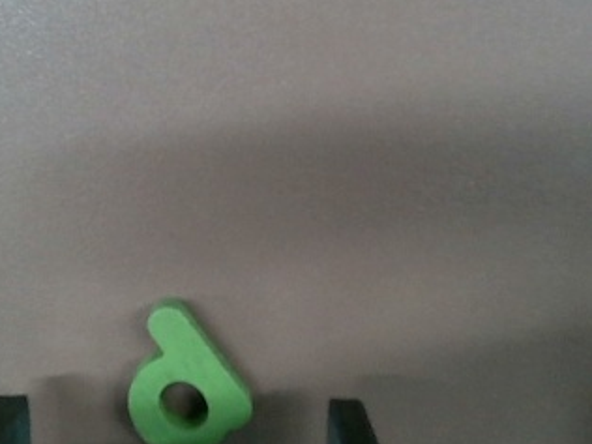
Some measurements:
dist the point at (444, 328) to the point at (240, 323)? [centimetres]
4.7 centimetres
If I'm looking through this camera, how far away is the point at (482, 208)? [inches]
6.6 inches
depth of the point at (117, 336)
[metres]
0.164 metres
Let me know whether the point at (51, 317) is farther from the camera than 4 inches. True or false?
true
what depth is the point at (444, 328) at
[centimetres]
17.1 centimetres
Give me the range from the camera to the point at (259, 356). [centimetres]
16.8 centimetres
